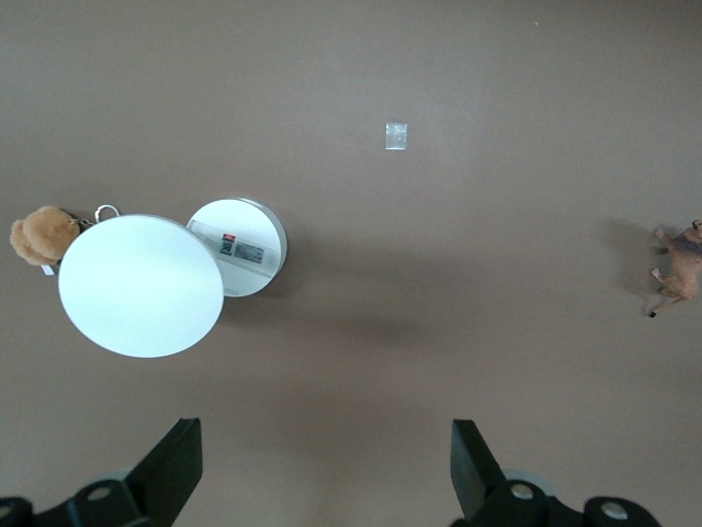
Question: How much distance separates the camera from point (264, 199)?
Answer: 52 cm.

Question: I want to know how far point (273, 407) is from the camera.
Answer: 59 cm.

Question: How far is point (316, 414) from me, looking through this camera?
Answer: 59 cm.

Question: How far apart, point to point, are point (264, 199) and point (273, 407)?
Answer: 28 cm.

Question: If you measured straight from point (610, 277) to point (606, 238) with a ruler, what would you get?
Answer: 5 cm.

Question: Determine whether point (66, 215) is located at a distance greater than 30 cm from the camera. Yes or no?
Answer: Yes.

